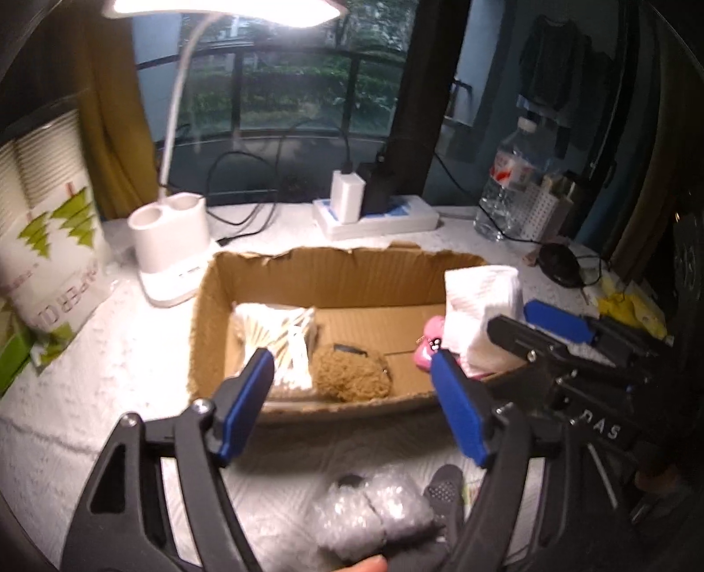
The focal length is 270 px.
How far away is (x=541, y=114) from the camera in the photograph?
3.543 ft

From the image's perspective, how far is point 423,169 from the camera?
18.87 inches

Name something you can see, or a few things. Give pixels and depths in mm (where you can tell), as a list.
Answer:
- cardboard box (316, 275): 235 mm
- brown fuzzy toy (352, 375): 160 mm
- pink toy (430, 346)

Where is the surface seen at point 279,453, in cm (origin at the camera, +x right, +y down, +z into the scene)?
(-5.1, 11.9, 16.1)

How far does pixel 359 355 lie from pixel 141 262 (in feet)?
0.82

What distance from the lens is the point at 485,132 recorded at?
173.0 centimetres

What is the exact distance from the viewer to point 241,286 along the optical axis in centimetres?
22.2

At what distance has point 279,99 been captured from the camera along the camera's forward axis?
361mm

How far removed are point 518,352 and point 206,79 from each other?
19.91 inches

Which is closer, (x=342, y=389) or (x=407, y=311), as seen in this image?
(x=342, y=389)

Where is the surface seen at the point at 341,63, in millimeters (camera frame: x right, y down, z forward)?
(-18, -376, 344)

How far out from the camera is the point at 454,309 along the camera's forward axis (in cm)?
19.1

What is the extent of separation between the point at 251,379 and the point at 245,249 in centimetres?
25.7

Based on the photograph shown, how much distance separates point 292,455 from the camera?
162 mm

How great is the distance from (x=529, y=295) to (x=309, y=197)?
15.48 inches

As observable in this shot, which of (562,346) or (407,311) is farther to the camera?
(407,311)

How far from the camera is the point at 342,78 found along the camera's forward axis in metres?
0.36

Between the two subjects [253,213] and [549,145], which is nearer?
[253,213]
